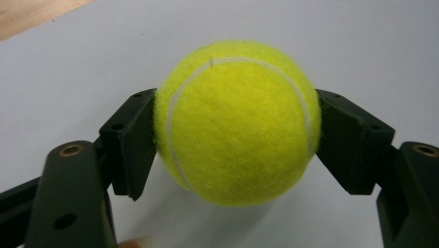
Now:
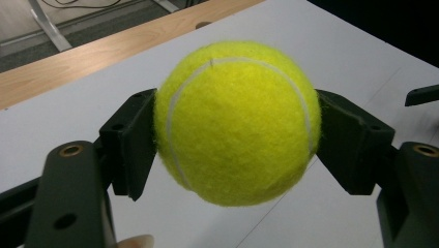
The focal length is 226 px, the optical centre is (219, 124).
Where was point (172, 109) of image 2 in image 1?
moved
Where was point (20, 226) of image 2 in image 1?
on the gripper
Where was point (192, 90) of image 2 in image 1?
moved
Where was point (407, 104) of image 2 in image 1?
out of view
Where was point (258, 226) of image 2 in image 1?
out of view
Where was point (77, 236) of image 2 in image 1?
on the gripper
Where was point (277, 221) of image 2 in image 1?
out of view
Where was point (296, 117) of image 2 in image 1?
moved
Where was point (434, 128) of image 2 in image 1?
out of view
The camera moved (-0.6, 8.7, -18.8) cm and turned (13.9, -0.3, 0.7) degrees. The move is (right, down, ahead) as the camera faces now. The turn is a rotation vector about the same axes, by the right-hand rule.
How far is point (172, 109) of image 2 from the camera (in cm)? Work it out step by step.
Match in image 1: it moved, so can't triangulate
Depth by eye ≈ 8.4 cm
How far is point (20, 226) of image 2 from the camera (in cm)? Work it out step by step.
Match in image 1: it moves with the camera, so can't triangulate
Depth by eye ≈ 6.6 cm
